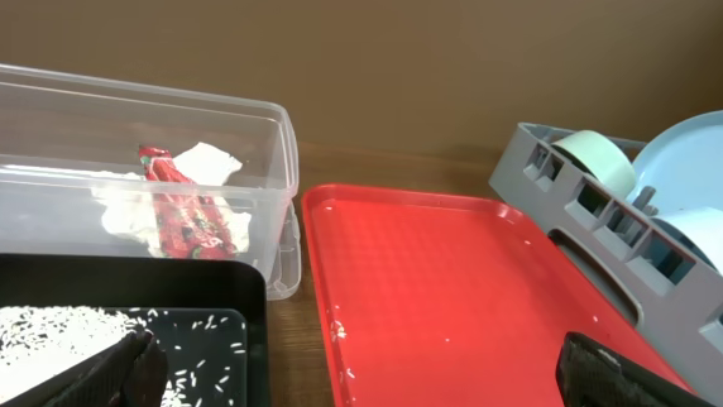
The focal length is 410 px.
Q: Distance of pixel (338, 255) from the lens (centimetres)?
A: 40.4 centimetres or so.
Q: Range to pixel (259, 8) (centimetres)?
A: The depth is 51.9 centimetres.
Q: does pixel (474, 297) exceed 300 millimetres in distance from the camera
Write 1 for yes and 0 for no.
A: 1
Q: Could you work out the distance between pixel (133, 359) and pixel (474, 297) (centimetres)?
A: Looks like 35.6 centimetres.
